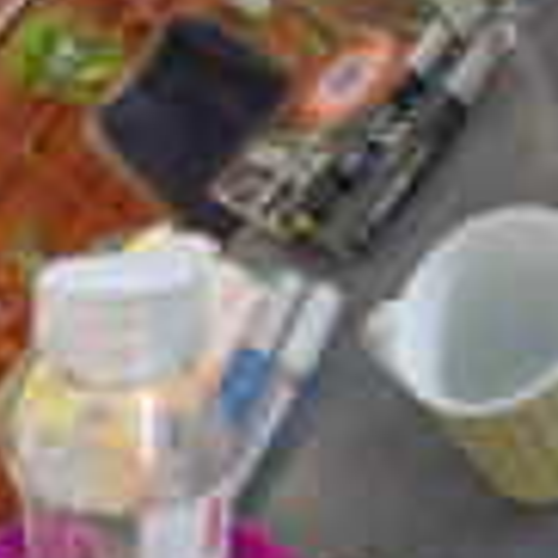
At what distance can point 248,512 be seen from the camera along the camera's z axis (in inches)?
11.99

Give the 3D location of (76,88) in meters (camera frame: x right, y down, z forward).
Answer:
(-0.748, -0.753, 1.886)

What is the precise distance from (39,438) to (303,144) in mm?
392

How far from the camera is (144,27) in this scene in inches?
79.81

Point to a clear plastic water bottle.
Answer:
[131, 475]

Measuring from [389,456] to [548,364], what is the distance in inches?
3.92

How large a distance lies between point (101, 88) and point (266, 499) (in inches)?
78.98

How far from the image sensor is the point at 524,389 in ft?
0.719

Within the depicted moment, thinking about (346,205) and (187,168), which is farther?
(187,168)

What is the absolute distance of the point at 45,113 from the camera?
6.543 ft

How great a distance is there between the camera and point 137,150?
3.125 feet

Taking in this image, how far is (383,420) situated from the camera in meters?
0.285

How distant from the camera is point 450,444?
0.809 ft

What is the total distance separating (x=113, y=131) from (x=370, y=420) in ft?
2.701

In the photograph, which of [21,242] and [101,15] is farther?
[21,242]

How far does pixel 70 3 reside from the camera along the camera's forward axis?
1.910 meters

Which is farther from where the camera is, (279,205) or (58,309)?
(279,205)

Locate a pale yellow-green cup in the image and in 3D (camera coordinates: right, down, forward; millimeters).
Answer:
(518, 346), at (104, 26, 210)

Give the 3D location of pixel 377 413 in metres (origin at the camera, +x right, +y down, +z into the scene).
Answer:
(0.058, 0.073, 0.290)
